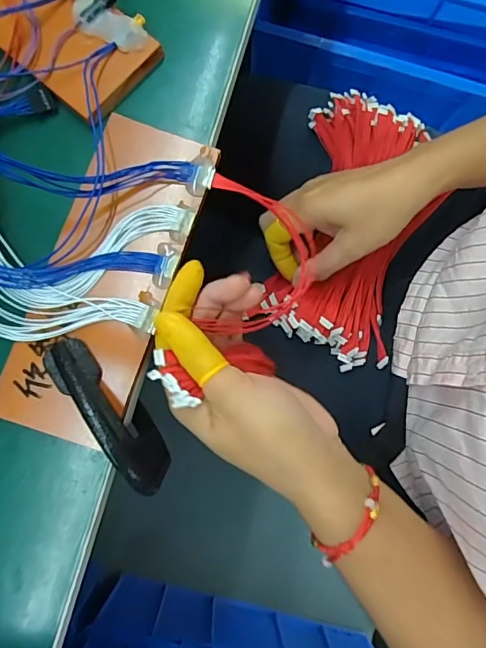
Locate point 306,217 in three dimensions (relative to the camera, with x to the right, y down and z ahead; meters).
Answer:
(0.050, -0.085, 0.374)

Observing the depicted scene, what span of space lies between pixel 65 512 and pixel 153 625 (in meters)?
0.634

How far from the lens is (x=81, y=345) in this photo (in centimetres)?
29.0

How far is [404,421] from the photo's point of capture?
1.277ft

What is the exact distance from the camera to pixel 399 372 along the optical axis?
40.8 centimetres

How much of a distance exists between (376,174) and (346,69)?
0.389 meters

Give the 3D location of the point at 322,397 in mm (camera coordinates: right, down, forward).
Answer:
(68, 60, 416)

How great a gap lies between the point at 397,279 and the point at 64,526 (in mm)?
338

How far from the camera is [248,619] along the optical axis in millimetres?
903

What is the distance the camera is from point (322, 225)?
0.379 meters

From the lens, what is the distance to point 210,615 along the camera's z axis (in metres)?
0.887

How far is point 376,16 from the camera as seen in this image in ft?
2.167

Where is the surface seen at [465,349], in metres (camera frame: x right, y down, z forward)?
(0.143, 0.015, 0.309)

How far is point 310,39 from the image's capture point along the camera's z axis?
2.065ft

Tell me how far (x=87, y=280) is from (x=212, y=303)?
7.6 cm

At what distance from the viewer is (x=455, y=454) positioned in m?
0.288

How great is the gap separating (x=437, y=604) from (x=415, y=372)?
14.8cm
